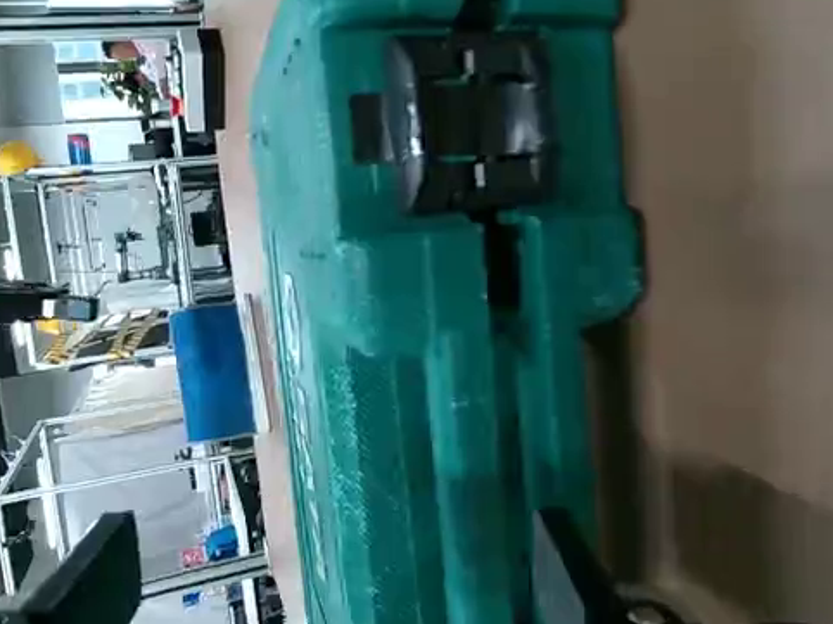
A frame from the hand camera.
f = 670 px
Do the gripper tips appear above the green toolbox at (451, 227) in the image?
no
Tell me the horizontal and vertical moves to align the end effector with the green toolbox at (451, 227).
2.7 centimetres right, then 6.5 centimetres up
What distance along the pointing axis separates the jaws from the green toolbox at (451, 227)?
2.3 centimetres
